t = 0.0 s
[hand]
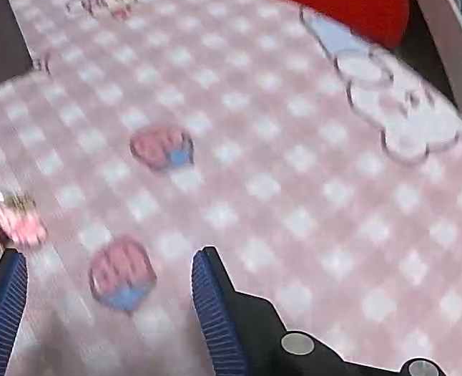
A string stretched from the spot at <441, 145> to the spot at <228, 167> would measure 4.5 inches.
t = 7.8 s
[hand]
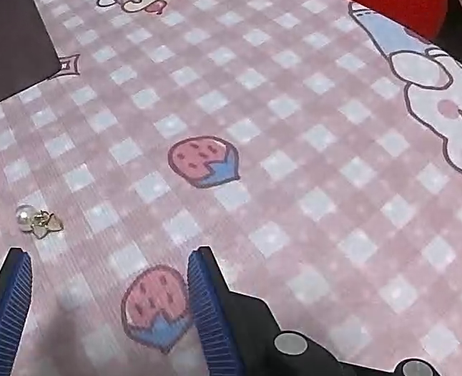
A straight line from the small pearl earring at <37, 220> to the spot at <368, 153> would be 5.7 inches long.
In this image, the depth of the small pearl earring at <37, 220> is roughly 6.8 inches.
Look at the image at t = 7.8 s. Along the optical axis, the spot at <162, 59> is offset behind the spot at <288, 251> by 2.6 inches.
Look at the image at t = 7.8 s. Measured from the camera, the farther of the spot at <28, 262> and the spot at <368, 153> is the spot at <368, 153>.
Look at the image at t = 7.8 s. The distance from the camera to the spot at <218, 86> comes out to 8.5 inches.
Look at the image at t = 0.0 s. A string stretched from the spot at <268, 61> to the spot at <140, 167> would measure 4.0 inches.
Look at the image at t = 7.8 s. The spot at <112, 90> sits 8.7 inches from the camera.
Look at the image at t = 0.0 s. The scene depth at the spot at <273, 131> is 8.6 inches.
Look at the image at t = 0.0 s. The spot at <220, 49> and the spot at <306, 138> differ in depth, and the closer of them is the spot at <306, 138>.
